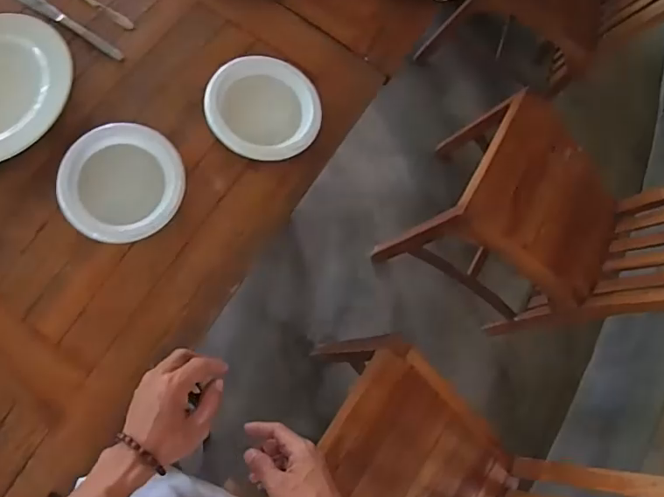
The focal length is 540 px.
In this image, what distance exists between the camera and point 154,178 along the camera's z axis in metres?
0.593

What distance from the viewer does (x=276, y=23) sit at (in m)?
0.713

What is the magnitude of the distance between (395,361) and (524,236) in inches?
16.41

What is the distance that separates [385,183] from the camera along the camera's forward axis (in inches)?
60.57

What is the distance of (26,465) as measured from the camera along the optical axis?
0.482 meters

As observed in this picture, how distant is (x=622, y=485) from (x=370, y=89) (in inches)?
28.60

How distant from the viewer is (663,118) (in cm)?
203.4

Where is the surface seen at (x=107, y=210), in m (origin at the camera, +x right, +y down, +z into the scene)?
(-0.252, -0.046, 0.572)

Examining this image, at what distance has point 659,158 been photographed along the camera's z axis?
6.056 feet

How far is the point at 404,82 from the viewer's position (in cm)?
163.5

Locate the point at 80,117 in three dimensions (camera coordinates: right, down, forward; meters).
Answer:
(-0.300, -0.167, 0.594)

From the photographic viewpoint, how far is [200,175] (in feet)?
2.061

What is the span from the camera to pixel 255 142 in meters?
0.646

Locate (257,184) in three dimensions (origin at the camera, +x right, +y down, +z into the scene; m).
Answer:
(-0.089, -0.078, 0.646)
